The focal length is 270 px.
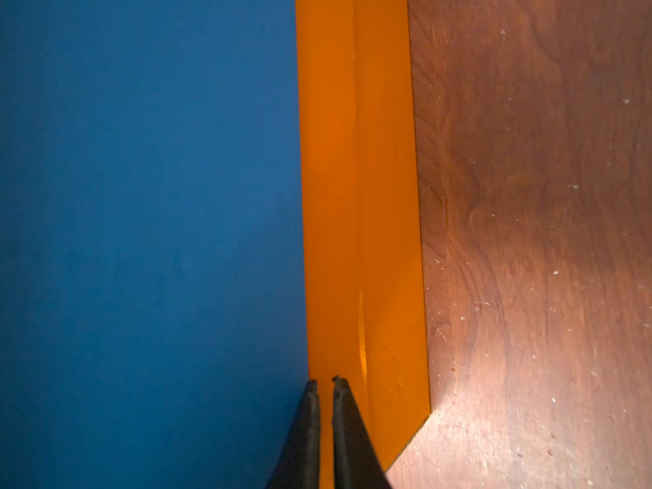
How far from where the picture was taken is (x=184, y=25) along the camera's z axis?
0.065 metres

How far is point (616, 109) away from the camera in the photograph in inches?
4.91

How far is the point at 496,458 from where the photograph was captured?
0.521ft

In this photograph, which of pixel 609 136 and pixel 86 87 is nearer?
pixel 86 87

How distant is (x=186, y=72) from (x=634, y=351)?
0.656 feet

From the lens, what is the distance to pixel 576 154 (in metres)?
0.134

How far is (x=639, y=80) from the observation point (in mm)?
120

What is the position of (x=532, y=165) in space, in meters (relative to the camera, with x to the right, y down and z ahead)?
(0.112, -0.040, 0.146)

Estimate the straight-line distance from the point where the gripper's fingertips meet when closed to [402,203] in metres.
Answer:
0.111

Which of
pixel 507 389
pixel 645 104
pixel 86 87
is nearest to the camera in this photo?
pixel 86 87

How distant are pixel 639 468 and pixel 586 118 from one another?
6.01 inches

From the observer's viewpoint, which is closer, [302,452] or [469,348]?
[302,452]

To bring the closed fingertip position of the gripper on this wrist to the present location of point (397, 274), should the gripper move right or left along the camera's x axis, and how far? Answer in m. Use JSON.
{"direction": "right", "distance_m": 0.039}

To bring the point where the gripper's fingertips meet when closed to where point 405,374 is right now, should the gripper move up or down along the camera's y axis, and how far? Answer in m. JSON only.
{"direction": "down", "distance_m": 0.020}

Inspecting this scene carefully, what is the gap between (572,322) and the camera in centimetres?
13.6

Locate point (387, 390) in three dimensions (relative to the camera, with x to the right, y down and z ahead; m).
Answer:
(0.032, 0.071, 0.142)

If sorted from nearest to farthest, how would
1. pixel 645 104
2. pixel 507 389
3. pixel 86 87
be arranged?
pixel 86 87, pixel 645 104, pixel 507 389

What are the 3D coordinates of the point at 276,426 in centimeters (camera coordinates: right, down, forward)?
(-1.6, 5.4, 8.8)

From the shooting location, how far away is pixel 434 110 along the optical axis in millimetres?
181

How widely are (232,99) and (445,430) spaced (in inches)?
8.21

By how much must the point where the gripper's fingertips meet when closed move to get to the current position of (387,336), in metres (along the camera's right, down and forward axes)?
(0.030, -0.004, 0.049)

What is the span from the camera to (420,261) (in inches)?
7.24

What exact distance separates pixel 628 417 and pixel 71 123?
220 mm

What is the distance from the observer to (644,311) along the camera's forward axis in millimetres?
120

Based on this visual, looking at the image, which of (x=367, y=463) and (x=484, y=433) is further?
(x=484, y=433)

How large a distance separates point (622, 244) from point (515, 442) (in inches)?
4.39

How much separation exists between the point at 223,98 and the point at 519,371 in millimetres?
186
